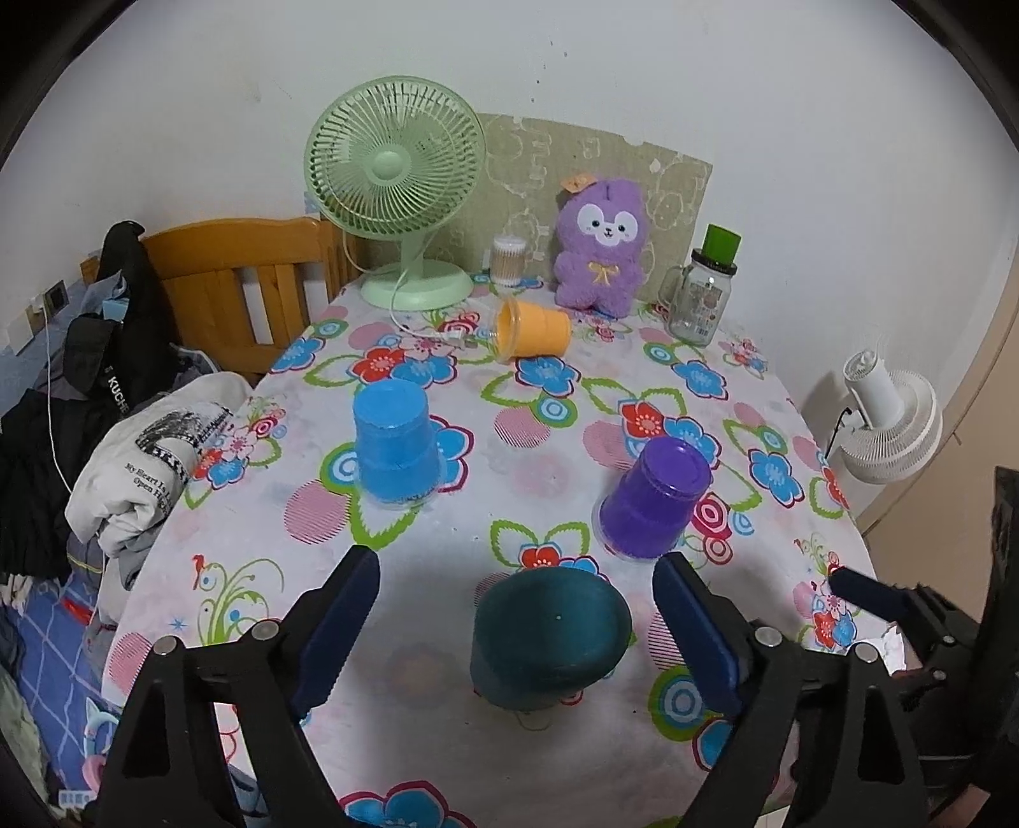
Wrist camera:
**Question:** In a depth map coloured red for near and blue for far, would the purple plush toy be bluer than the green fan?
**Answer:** yes

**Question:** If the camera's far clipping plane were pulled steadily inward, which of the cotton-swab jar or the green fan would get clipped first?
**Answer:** the cotton-swab jar

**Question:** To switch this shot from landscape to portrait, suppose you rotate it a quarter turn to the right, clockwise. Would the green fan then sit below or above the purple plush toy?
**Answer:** above

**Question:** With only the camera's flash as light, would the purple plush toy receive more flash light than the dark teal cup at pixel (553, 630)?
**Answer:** no

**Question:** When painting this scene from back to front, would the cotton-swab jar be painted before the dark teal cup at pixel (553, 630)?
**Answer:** yes

